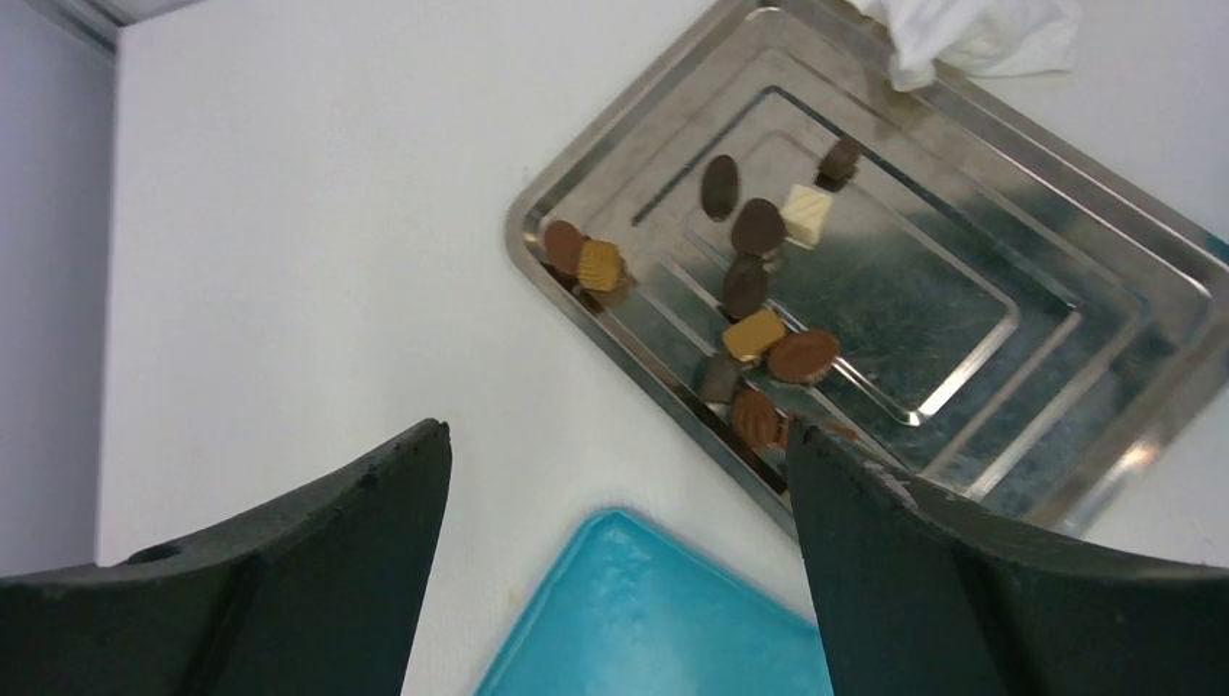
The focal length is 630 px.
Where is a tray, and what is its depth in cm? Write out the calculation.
Pixel: (1013, 286)
Edges: (665, 54), (1113, 493)
Span in pixels = sqrt((1113 - 665)**2 + (493 - 54)**2) = 627 px
Physical span ~ 35.2 cm
Depth = focal length * physical span / span in pixels = 630 * 35.2 / 627 = 35.4 cm
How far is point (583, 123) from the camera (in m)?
0.411
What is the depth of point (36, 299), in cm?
44.3
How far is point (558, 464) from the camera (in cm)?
36.1
